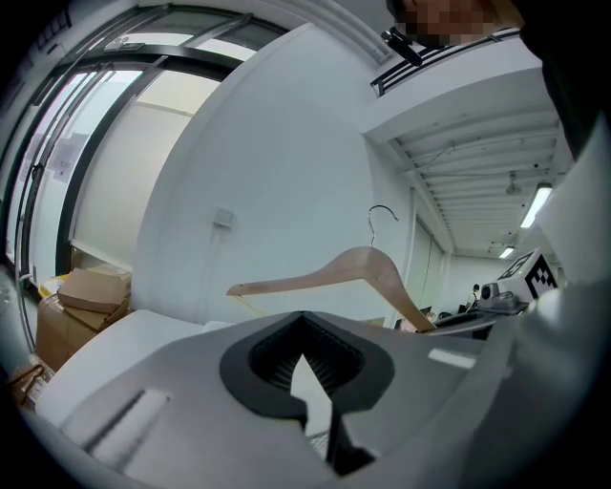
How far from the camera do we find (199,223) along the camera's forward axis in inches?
23.49

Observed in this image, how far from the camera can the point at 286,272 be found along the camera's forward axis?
0.822m

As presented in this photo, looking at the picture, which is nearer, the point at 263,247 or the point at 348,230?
the point at 263,247

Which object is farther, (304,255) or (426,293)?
(426,293)

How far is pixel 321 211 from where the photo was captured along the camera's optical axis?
932mm

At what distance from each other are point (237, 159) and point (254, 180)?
0.489ft

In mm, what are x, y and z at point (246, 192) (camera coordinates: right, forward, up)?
(-298, 702, 264)

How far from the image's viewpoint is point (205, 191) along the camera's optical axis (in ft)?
1.978

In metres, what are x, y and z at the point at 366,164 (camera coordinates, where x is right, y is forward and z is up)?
(0.581, 1.187, 0.730)

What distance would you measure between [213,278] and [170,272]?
214 mm

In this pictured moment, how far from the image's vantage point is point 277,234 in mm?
792

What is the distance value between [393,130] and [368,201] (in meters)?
0.790

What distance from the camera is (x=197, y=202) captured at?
586 millimetres

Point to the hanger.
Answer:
(362, 270)

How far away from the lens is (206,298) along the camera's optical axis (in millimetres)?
613

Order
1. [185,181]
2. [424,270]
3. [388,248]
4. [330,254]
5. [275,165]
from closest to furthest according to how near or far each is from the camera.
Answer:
[185,181] < [275,165] < [330,254] < [388,248] < [424,270]

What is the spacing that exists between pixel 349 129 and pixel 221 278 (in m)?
1.539

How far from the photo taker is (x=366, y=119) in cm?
115.9
